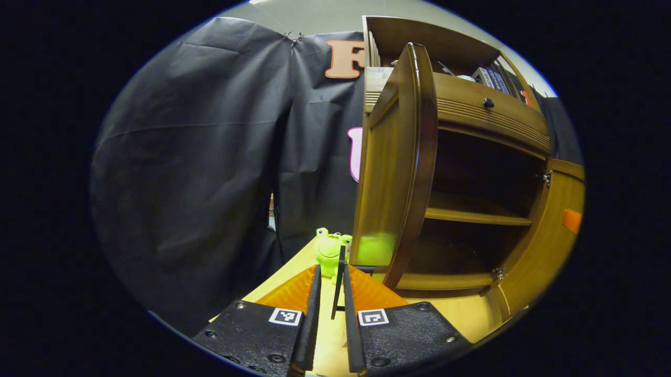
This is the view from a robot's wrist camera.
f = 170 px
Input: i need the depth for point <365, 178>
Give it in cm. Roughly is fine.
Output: 35
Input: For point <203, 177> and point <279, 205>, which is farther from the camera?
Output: point <279, 205>
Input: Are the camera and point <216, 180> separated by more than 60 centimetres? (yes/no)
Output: No.
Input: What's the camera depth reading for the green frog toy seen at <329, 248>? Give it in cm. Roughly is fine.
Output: 51
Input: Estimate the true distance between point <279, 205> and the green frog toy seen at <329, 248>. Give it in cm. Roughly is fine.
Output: 33
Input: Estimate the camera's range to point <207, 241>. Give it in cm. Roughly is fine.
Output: 39
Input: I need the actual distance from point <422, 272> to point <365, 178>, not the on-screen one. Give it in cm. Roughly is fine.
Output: 37
